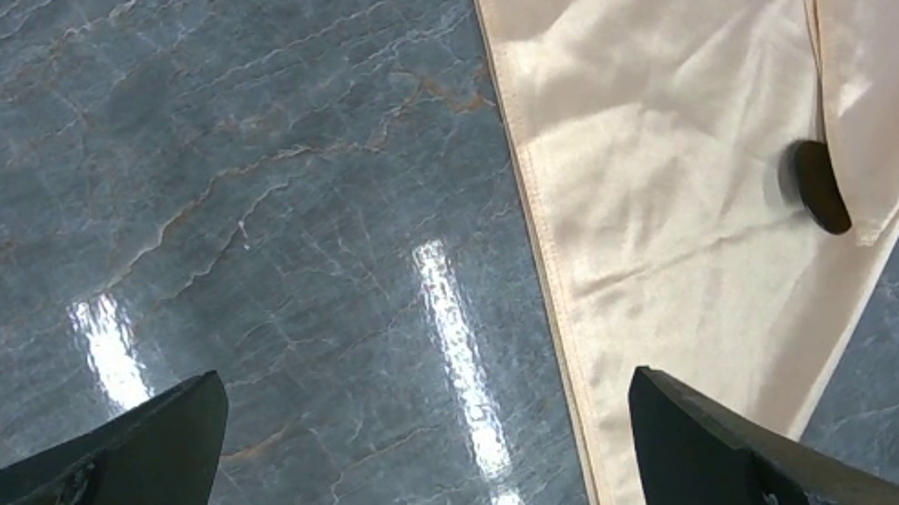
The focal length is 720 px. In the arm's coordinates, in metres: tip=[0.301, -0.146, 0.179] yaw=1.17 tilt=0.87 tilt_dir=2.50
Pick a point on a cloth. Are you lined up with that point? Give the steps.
Cloth: pixel (688, 15)
Where the gripper would land if lowered vertically: (323, 327)
Gap right in the image ≈ 0.180 m
Gap up in the image ≈ 0.149 m
Image right, in the arm's axes = (cos(yaw), sin(yaw)) = (cos(1.17), sin(1.17)) = (0.390, 0.921)
Image up, in the arm's axes = (-sin(yaw), cos(yaw)) = (-0.921, 0.390)
Move = gap right · image right + gap up · image up = 0.180 · (0.390, 0.921) + 0.149 · (-0.921, 0.390) = (-0.067, 0.224) m
Target = tip + move = (0.301, -0.146) + (-0.067, 0.224) = (0.234, 0.078) m
Length of the move = √((-0.067)² + 0.224²) = 0.234 m
Lined up (within 0.02 m)? 0.234 ≥ 0.02, so no
